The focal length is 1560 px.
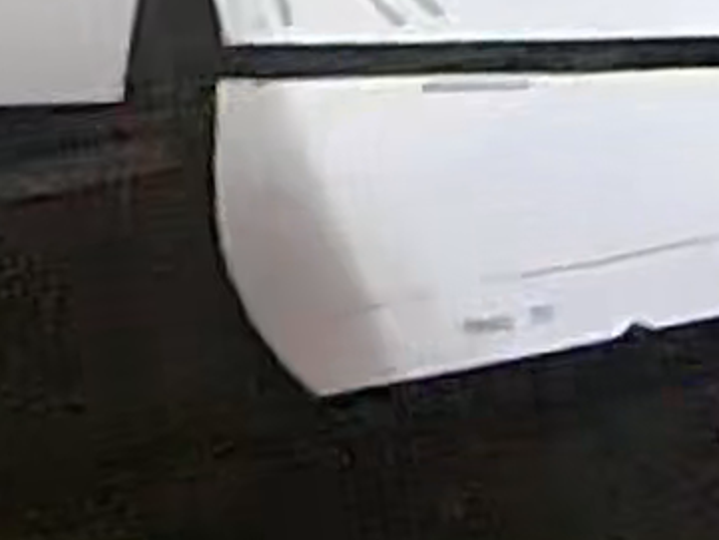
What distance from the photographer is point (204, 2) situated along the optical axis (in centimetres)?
32.6

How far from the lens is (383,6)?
330mm

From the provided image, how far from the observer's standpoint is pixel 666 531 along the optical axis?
31.8cm

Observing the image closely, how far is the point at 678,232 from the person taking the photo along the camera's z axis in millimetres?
300

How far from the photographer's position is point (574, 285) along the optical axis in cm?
28.9

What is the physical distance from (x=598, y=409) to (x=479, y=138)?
0.197ft

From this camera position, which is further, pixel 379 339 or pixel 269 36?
pixel 269 36

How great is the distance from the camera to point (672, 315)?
11.30 inches

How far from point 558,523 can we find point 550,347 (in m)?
0.052

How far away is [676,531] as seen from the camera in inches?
12.54

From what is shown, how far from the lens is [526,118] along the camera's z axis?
31.4cm

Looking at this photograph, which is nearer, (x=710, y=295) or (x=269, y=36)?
(x=710, y=295)

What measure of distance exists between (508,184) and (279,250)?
4.8 cm

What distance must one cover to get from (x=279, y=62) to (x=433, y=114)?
33mm

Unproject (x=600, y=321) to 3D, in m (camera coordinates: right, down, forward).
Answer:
(0.043, 0.009, 0.284)

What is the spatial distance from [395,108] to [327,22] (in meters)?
0.027

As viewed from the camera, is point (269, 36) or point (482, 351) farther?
point (269, 36)

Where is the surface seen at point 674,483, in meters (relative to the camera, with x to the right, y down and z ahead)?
(0.063, 0.043, 0.319)

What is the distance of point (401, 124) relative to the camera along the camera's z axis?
0.311m

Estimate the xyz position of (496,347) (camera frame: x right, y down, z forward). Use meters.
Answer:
(0.024, 0.014, 0.279)
